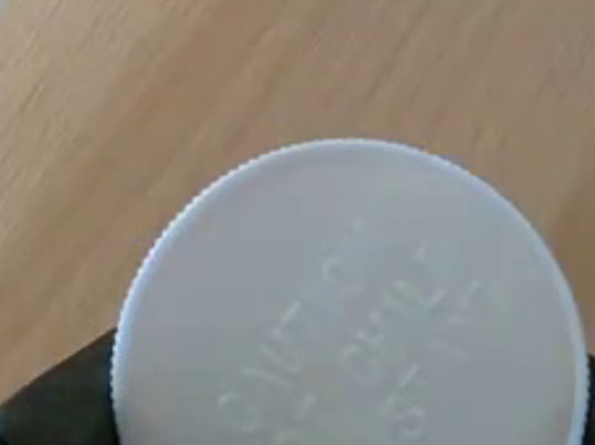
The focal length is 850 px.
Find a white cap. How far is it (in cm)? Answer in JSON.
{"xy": [349, 346], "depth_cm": 7.8}
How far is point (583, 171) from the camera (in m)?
0.139
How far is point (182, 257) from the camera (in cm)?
8.2
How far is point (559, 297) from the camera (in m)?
0.078
